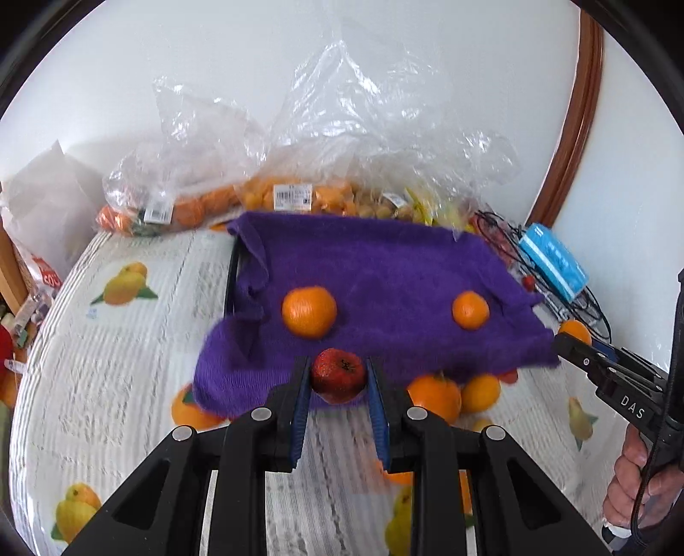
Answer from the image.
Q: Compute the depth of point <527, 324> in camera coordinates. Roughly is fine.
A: 10 inches.
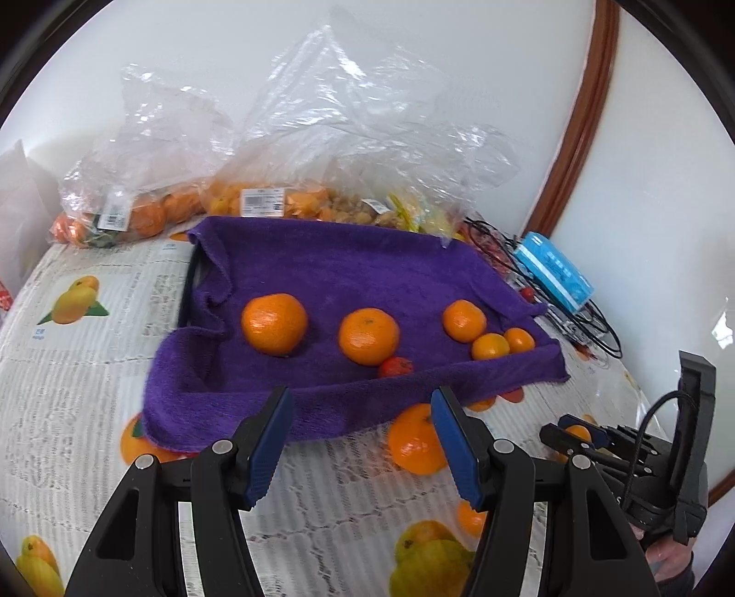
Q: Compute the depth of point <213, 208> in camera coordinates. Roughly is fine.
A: 12 inches.
